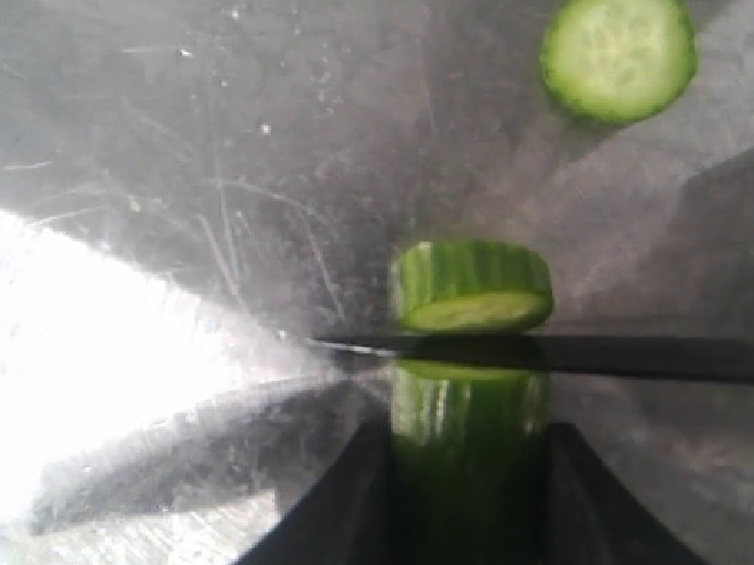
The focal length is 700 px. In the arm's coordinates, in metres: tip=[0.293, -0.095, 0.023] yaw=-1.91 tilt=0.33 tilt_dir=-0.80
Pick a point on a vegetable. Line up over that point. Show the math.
Vegetable: at (468, 521)
Spot straight below the gripper: (466, 474)
Error right in the picture ≈ -0.003 m
Error up in the picture ≈ -0.001 m
Picture right, in the arm's axes = (cos(yaw), sin(yaw)) = (cos(-1.91), sin(-1.91)) = (-0.333, -0.943)
Picture up, in the arm's axes = (-sin(yaw), cos(yaw)) = (0.943, -0.333)
Move = error right × picture right + error up × picture up = -0.003 × (-0.333, -0.943) + (-0.001) × (0.943, -0.333) = (0.000, 0.003) m
New position = tip + move = (0.293, -0.095) + (0.000, 0.003) = (0.293, -0.092) m
Length of the move = √(0.000² + 0.003²) = 0.003 m
Lined up before the move (within 0.02 m)? 0.003 < 0.02, so yes
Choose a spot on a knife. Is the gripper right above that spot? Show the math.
Knife: at (673, 357)
Spot straight below the gripper: (466, 474)
Error right in the picture ≈ 0.038 m
Error up in the picture ≈ 0.018 m
Picture right, in the arm's axes = (cos(yaw), sin(yaw)) = (cos(-1.91), sin(-1.91)) = (-0.333, -0.943)
Picture up, in the arm's axes = (-sin(yaw), cos(yaw)) = (0.943, -0.333)
Move = error right × picture right + error up × picture up = 0.038 × (-0.333, -0.943) + 0.018 × (0.943, -0.333) = (0.004, -0.042) m
New position = tip + move = (0.293, -0.095) + (0.004, -0.042) = (0.297, -0.137) m
Length of the move = √(0.004² + (-0.042)²) = 0.042 m
Lined up (within 0.02 m)? 0.042 ≥ 0.02, so no
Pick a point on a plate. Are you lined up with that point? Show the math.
Plate: at (172, 190)
Spot straight below the gripper: (466, 474)
Error right in the picture ≈ -0.047 m
Error up in the picture ≈ 0.047 m
Picture right, in the arm's axes = (cos(yaw), sin(yaw)) = (cos(-1.91), sin(-1.91)) = (-0.333, -0.943)
Picture up, in the arm's axes = (-sin(yaw), cos(yaw)) = (0.943, -0.333)
Move = error right × picture right + error up × picture up = -0.047 × (-0.333, -0.943) + 0.047 × (0.943, -0.333) = (0.060, 0.029) m
New position = tip + move = (0.293, -0.095) + (0.060, 0.029) = (0.353, -0.066) m
Length of the move = √(0.060² + 0.029²) = 0.067 m
Lined up (within 0.02 m)? 0.067 ≥ 0.02, so no
